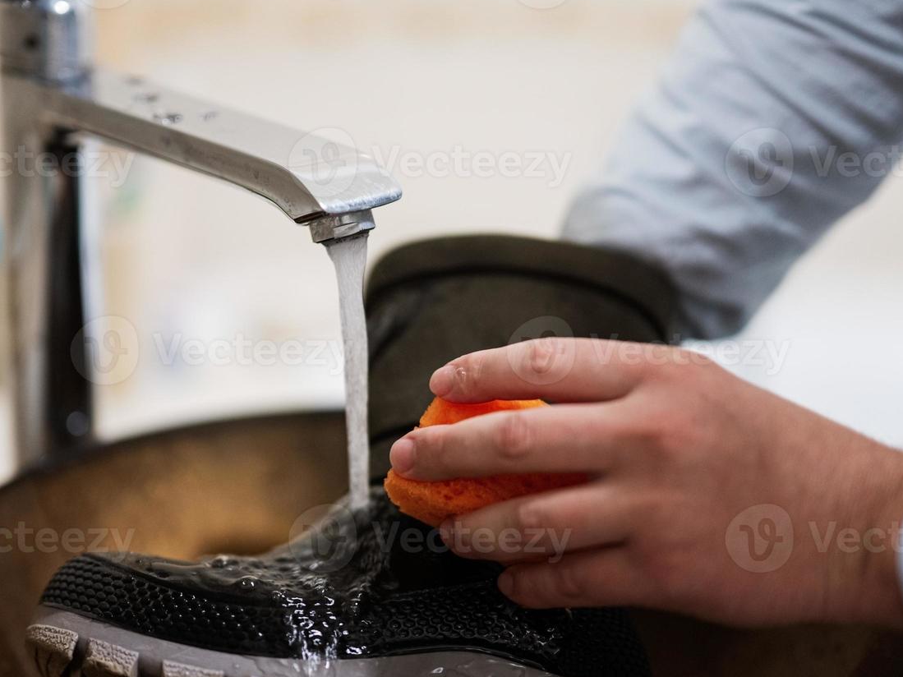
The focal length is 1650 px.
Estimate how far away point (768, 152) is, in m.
0.777
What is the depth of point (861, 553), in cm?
57.2
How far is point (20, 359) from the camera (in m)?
0.808
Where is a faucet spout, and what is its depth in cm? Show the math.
Position in the image: (228, 149)
Edges: (35, 84), (394, 200)
Size in the image = √((394 − 35)² + (200 − 84)²) = 377 px
True size ≈ 14.5 cm
Depth = focal length × true size ÷ size in the image = 1650 × 14.5 ÷ 377 = 63.5 cm
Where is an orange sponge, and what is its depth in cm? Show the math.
Position in the image: (468, 488)
Edges: (389, 495), (584, 476)
Size in the image = √((584 − 389)² + (495 − 476)²) = 196 px
True size ≈ 7.0 cm
Depth = focal length × true size ÷ size in the image = 1650 × 7.0 ÷ 196 = 58.9 cm
